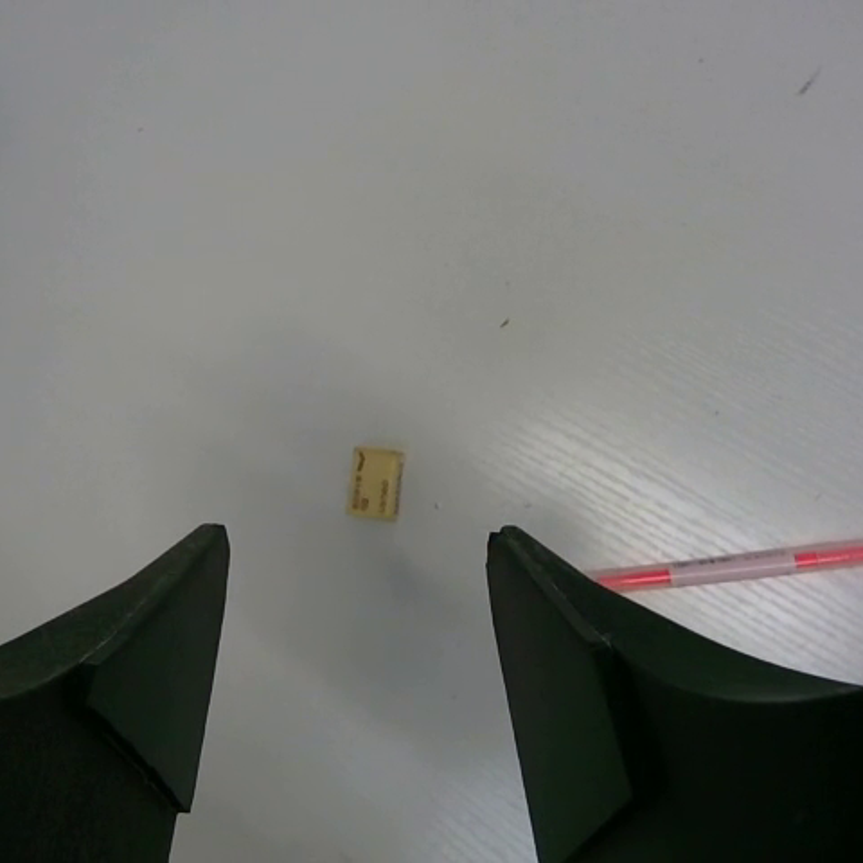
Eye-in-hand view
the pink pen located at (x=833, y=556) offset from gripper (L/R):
Right by 7 inches.
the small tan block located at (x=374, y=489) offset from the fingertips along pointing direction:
4 inches.
